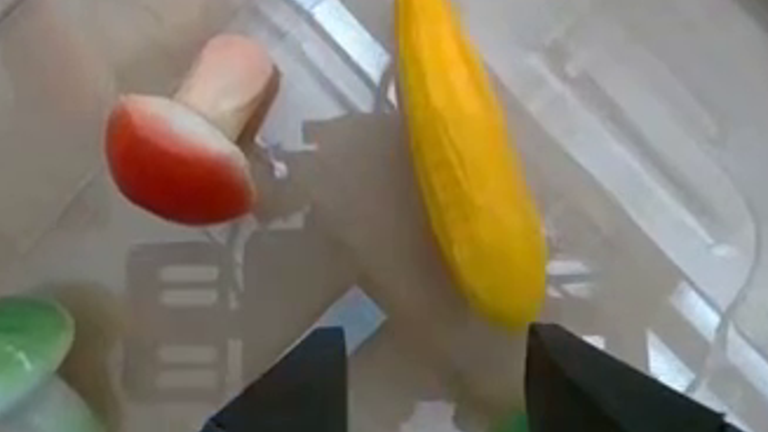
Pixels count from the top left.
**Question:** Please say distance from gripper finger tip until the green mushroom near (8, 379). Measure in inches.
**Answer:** 2.7 in

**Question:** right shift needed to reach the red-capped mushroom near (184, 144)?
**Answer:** no

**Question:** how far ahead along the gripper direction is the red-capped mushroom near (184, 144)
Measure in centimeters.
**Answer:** 2.3 cm

